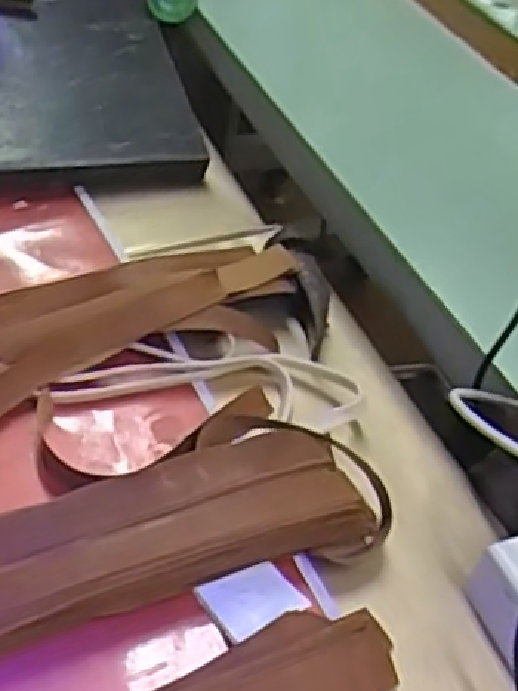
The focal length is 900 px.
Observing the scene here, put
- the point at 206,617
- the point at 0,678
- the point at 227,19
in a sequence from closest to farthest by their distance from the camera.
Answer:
the point at 0,678, the point at 206,617, the point at 227,19

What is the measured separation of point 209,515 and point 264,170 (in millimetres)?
1415

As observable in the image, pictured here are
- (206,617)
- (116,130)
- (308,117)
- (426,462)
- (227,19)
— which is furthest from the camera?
(308,117)

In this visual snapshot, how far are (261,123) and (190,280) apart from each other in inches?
17.32

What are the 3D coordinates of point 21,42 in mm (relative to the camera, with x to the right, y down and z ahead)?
(-193, -247, 715)

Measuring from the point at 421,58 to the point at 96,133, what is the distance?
0.43 metres

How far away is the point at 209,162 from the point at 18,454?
0.908 feet

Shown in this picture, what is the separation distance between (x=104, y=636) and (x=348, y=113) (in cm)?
74.8

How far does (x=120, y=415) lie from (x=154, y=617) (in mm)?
117

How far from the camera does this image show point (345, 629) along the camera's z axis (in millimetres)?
378

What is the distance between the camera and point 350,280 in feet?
5.33

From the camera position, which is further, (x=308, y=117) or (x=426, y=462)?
(x=308, y=117)

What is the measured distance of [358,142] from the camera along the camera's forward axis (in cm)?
103.4

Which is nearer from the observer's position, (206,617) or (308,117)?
(206,617)

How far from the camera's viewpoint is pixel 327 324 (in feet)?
1.71

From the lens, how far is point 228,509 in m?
0.39

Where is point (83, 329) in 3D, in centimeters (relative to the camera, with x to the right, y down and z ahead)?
(-9.4, -0.9, 47.1)

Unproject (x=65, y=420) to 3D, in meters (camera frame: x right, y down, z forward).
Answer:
(-0.101, 0.039, 0.461)

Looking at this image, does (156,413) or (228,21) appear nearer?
(156,413)

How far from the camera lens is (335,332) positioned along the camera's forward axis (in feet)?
1.71

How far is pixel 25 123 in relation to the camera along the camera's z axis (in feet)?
2.04

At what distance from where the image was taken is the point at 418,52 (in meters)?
0.92

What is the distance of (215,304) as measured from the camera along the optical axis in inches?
19.42
